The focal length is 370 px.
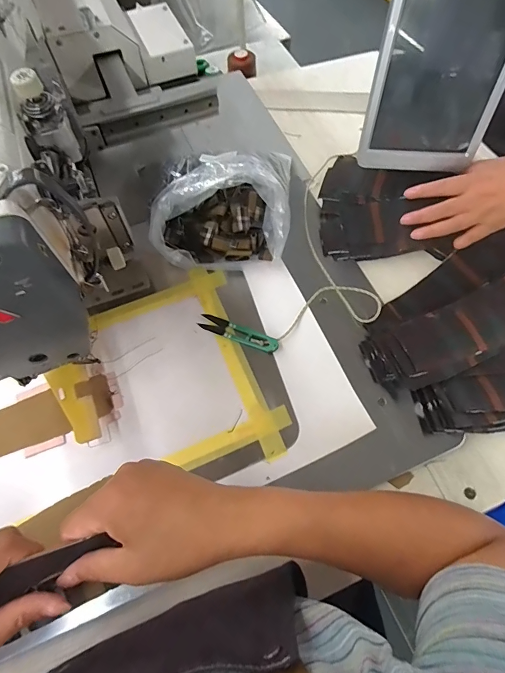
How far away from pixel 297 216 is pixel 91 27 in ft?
1.488

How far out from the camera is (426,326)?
45.6cm

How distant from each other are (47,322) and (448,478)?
428 millimetres

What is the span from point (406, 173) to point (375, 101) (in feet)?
0.367

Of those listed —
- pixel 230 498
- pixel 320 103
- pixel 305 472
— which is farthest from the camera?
pixel 320 103

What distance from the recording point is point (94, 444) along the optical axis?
16.29 inches

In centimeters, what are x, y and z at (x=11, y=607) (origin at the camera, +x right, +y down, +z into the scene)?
(-15.4, 17.4, 23.9)

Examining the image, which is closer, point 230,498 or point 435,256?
point 230,498

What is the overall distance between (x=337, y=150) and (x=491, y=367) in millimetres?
434

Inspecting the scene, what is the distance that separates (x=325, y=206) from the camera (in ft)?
1.831

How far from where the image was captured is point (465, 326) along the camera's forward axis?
45.5cm

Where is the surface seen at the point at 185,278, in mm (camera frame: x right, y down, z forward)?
(-91, -80, 510)

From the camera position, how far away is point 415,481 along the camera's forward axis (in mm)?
410

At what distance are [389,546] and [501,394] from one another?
248mm

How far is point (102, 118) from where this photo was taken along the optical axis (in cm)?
54.9

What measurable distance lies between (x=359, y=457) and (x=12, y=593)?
1.052ft

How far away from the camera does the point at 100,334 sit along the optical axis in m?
0.467

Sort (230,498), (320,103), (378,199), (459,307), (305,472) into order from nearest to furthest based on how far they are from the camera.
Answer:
(230,498) → (305,472) → (459,307) → (378,199) → (320,103)

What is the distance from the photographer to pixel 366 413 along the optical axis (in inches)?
16.88

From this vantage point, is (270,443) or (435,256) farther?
(435,256)

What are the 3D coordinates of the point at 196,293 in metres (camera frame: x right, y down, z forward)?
(-0.075, -0.057, 0.496)

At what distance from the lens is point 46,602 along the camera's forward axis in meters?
0.244
